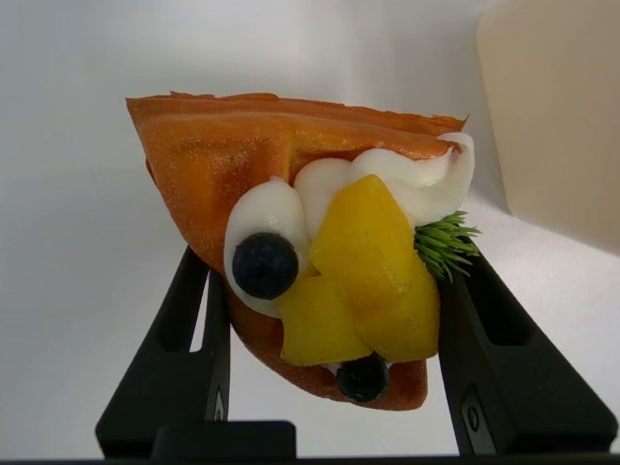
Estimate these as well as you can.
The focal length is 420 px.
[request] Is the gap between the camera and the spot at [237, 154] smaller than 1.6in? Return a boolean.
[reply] False
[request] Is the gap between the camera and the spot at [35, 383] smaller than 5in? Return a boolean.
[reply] False
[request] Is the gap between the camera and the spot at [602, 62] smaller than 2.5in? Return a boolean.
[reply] False
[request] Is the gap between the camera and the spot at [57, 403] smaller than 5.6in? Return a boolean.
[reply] False
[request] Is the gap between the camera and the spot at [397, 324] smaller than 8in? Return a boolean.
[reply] True
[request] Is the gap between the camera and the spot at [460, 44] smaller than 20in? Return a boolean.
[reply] True
